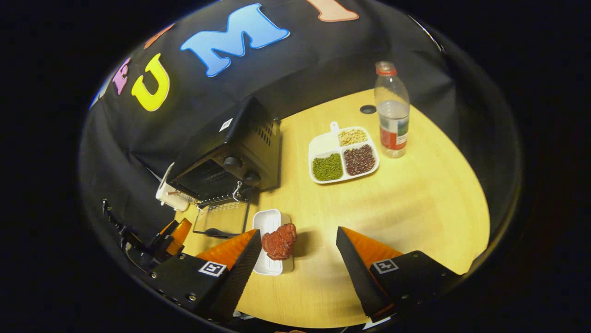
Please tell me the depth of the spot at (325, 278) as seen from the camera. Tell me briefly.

It's about 18.8 cm away.

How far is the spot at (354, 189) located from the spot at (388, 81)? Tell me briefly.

Around 22.4 cm, point to point.

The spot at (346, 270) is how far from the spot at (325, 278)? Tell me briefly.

roughly 4.2 cm

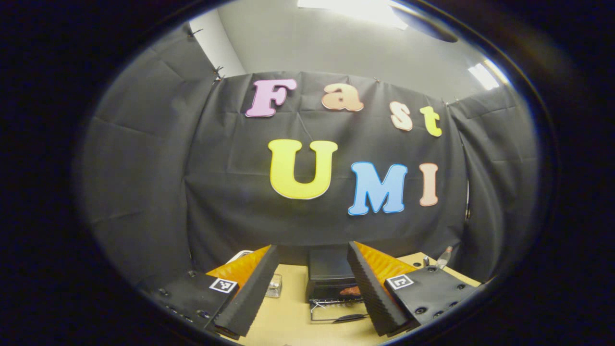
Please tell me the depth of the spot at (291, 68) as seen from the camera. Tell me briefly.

It's about 188.8 cm away.

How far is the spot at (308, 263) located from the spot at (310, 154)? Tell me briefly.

Around 58.0 cm, point to point.

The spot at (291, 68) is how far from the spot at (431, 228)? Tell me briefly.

roughly 285.7 cm

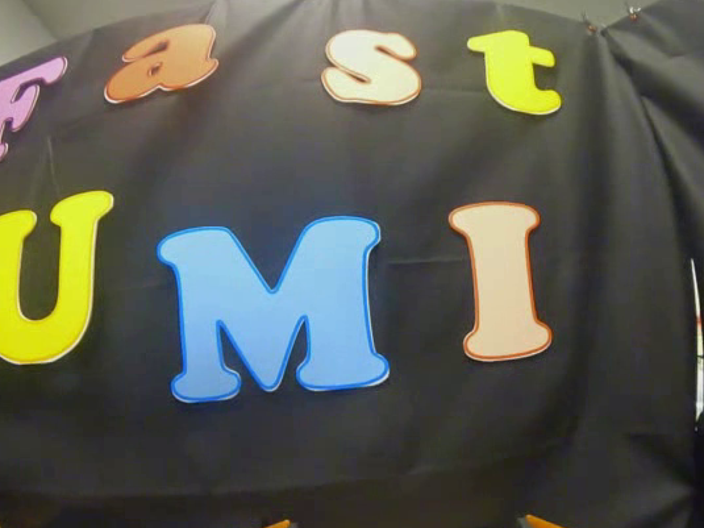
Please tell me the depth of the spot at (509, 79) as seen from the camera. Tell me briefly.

It's about 73.6 cm away.

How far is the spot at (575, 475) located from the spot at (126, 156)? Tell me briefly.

Around 102.1 cm, point to point.

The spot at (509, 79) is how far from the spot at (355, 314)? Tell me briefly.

roughly 61.4 cm

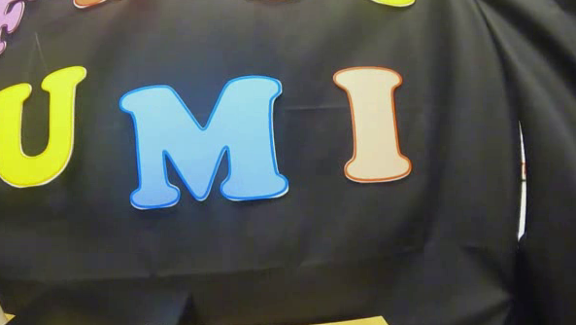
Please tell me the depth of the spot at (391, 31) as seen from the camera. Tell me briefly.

It's about 67.1 cm away.

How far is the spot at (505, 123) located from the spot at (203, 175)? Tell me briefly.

Around 72.7 cm, point to point.

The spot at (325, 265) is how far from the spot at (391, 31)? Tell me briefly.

roughly 65.0 cm

